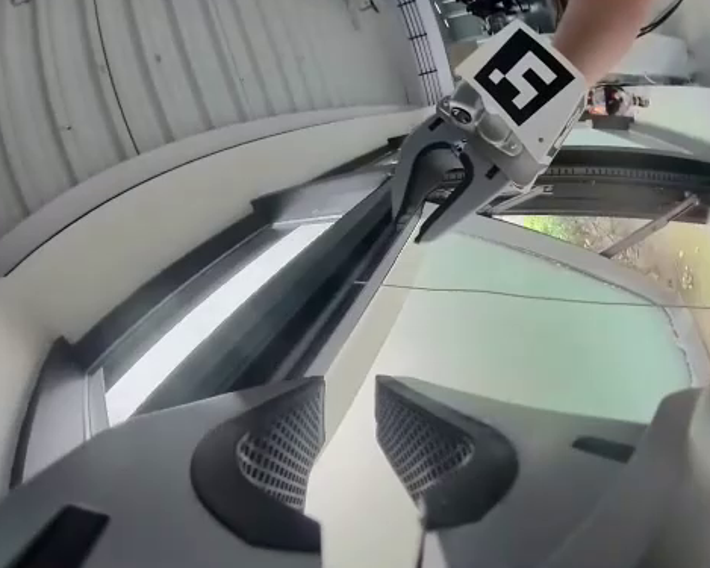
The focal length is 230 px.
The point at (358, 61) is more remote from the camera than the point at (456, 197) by 172.3 centimetres.
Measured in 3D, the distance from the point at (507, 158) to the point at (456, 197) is 5.4 centimetres.
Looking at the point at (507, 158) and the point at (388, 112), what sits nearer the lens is the point at (507, 158).
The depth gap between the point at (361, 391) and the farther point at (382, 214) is 8.9 centimetres.
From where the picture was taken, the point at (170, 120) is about 75.6 centimetres away.
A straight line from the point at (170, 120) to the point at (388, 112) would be 221.6 centimetres long.
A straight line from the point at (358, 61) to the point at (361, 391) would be 309.6 centimetres long.
